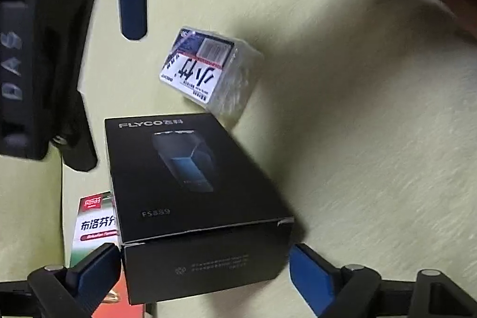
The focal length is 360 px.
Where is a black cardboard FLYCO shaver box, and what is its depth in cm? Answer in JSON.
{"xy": [201, 221], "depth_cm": 14.7}
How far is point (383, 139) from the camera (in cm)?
16.0
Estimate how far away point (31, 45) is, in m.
0.09
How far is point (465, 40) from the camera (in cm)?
12.9
